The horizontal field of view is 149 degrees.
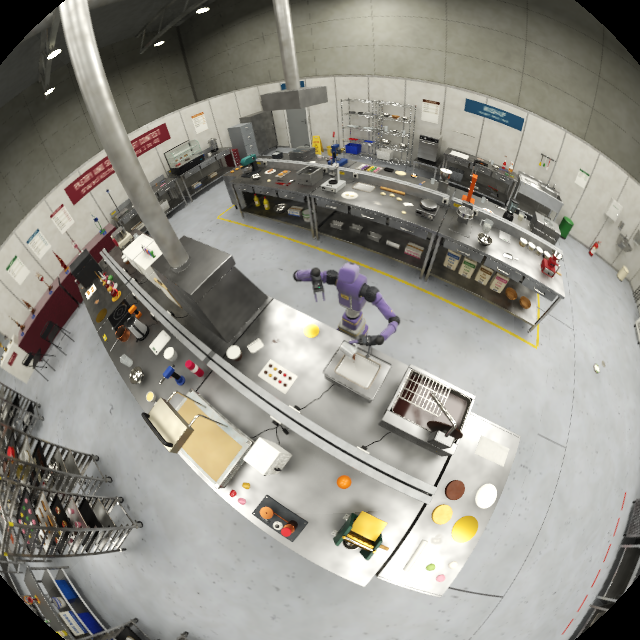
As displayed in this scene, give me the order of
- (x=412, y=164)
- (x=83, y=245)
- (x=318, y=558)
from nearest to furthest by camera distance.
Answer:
1. (x=318, y=558)
2. (x=83, y=245)
3. (x=412, y=164)

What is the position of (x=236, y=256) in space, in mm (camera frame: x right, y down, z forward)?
(-1381, -1050, 3829)

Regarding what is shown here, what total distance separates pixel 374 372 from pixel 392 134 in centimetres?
641.9

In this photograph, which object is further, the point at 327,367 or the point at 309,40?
the point at 309,40

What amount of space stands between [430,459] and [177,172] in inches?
280.38

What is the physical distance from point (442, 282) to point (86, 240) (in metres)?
7.442

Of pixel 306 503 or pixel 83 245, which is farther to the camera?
pixel 83 245

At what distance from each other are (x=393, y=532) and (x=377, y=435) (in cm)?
67.4

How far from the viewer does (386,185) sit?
10.092ft

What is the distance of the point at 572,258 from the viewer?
3.319 metres

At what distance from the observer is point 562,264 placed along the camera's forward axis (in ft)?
10.605

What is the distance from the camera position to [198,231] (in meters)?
4.463

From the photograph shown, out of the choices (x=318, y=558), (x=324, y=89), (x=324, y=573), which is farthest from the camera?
(x=324, y=89)

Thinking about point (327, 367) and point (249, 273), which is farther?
point (249, 273)

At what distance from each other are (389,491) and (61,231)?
282.56 inches

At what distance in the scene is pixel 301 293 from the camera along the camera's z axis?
128.03 inches

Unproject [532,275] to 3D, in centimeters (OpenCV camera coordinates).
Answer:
(242.5, -50.8, 204.6)

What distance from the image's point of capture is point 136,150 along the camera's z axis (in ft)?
12.377

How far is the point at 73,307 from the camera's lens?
3.581 meters

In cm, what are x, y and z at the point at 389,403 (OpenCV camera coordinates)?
(44.3, 53.2, 146.9)

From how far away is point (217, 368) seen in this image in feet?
5.383

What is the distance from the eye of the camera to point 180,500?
1.863m

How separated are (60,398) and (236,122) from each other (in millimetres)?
8510
